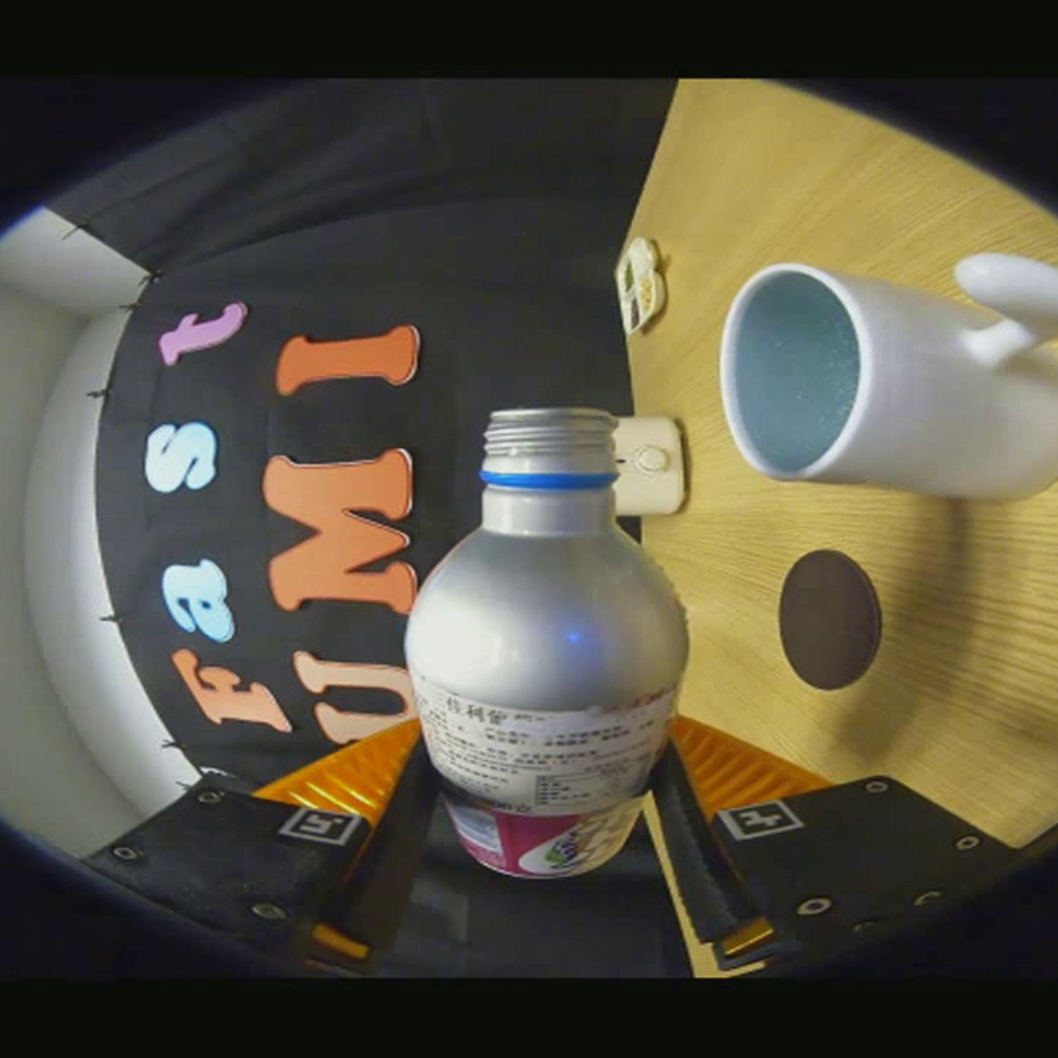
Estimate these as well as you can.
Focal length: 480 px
Is the silver bottle small enough across to fit a 8.9 cm opening? yes
Can you estimate how far the small white block at (651, 465) is from the silver bottle at (544, 632)? 38.0 cm
What distance separates the silver bottle from the camera? 8.6 cm
